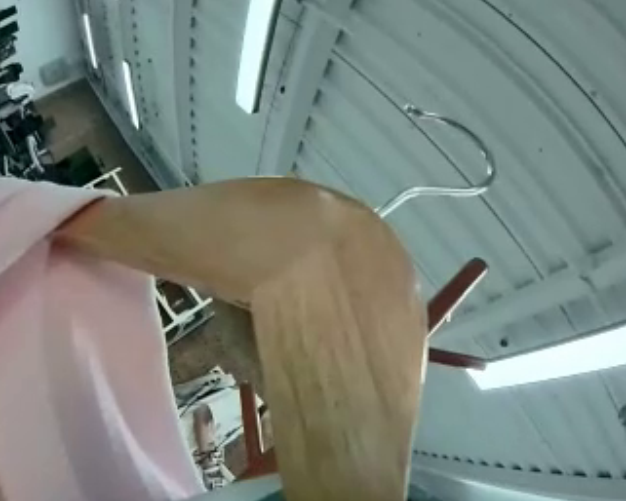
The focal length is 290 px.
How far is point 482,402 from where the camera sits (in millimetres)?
2081

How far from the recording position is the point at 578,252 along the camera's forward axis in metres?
1.13

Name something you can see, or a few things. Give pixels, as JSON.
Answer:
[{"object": "wooden hanger", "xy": [328, 344]}]

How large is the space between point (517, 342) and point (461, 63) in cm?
166.6

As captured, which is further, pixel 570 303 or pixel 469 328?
pixel 469 328

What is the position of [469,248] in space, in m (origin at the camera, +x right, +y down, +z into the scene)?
(0.938, -0.045, 1.663)

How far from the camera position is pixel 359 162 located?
2.06 m

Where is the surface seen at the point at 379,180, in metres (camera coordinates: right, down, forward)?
(0.437, -0.485, 1.999)

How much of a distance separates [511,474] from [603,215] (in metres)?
2.69

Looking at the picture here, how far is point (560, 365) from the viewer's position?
41.73 inches

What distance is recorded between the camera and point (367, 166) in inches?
79.72

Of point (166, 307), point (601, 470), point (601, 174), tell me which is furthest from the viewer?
point (166, 307)

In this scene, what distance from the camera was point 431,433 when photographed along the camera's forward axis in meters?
2.96

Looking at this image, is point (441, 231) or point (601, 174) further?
point (441, 231)

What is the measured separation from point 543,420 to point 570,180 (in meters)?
1.82

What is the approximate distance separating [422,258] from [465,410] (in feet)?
5.41

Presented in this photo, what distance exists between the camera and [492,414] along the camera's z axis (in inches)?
80.11

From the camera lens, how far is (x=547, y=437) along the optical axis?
160.6 cm
